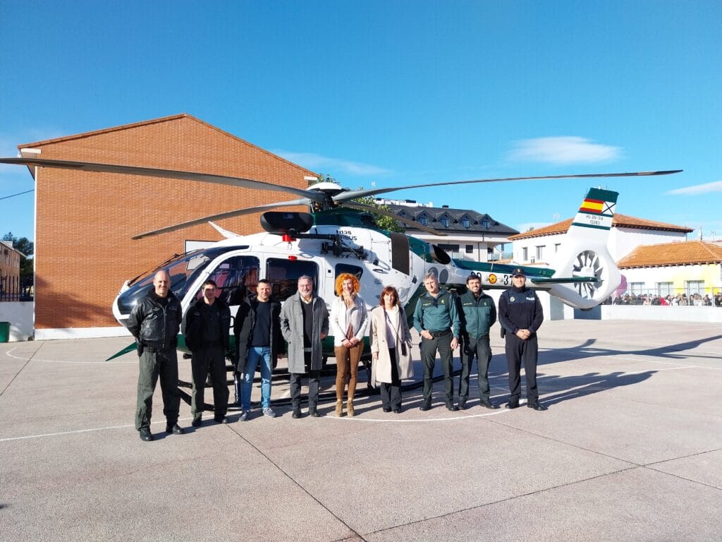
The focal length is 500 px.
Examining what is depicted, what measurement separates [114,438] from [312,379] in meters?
2.26

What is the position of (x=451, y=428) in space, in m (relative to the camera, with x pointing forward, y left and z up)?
(5.65, -1.02, -1.77)

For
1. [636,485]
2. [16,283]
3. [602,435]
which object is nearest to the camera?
[636,485]

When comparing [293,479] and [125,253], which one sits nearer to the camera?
[293,479]

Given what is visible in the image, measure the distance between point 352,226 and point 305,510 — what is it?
497 centimetres

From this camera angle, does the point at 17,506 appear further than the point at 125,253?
No

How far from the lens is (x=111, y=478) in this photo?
13.6 ft

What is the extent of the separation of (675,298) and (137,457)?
3019 centimetres

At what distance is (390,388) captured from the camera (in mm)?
6559

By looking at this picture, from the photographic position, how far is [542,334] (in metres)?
19.2

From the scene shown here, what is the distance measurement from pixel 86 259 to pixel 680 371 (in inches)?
775

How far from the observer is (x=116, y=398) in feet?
24.7

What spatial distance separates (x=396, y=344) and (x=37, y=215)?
18176 millimetres

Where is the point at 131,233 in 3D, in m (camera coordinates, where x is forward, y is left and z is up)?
(20.23, 9.24, 1.49)

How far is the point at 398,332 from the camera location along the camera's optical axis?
6.40 m

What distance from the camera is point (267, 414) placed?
20.2ft

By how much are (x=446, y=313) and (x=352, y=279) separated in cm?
130

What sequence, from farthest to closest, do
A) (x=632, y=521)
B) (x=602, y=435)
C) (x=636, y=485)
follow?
(x=602, y=435) > (x=636, y=485) > (x=632, y=521)

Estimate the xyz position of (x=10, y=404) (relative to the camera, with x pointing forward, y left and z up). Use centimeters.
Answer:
(718, 500, -190)

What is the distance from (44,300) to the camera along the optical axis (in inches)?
749

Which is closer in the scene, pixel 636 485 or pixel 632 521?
pixel 632 521

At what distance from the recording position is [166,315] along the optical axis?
17.4 ft

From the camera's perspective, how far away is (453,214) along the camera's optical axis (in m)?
63.2
